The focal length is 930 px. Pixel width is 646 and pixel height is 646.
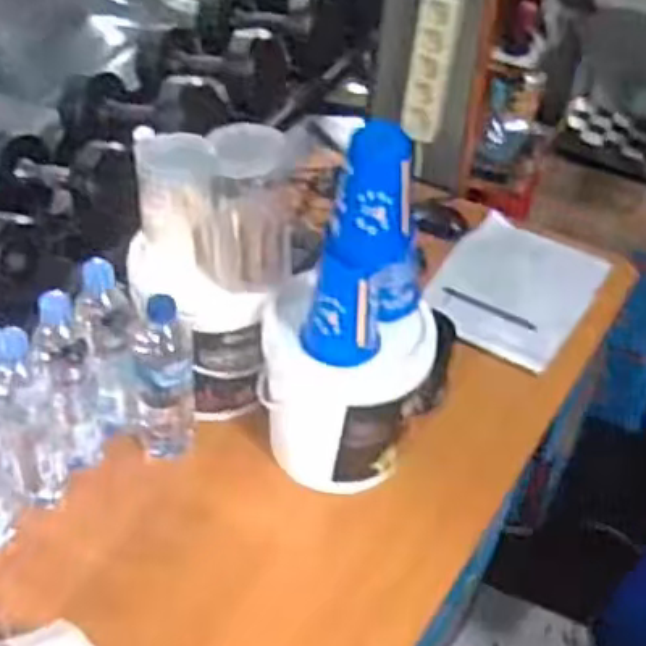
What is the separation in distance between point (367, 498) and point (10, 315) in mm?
553

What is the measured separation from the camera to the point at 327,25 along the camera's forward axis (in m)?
2.03

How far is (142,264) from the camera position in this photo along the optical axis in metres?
1.17

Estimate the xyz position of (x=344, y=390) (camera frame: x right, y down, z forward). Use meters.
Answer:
(0.025, 0.077, 1.061)

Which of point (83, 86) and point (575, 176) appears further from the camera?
point (575, 176)

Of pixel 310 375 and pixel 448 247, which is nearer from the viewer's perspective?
pixel 310 375

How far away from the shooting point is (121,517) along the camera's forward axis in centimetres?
113.0

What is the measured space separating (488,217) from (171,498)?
0.84 metres

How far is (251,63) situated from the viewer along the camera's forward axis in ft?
5.71

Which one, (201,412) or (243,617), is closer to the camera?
(243,617)

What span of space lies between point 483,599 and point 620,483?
0.78m

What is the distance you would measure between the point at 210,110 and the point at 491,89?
1.690 feet

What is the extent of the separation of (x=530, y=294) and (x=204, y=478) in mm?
648

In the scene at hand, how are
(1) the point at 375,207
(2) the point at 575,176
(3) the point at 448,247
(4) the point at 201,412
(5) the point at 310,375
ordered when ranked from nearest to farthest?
(1) the point at 375,207 < (5) the point at 310,375 < (4) the point at 201,412 < (3) the point at 448,247 < (2) the point at 575,176

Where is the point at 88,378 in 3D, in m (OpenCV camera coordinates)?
(-0.279, 0.066, 1.100)

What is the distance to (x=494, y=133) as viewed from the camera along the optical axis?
179.7cm

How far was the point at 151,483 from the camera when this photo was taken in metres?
1.17

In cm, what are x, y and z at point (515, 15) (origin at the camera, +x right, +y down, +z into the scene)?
(33.0, -52.4, 165.1)

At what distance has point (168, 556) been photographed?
109.6 centimetres

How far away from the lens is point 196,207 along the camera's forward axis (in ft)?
3.72

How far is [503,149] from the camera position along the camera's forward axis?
181.8 centimetres

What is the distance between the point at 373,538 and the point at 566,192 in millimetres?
1818

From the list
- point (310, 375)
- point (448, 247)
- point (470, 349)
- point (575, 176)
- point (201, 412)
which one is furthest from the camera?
point (575, 176)
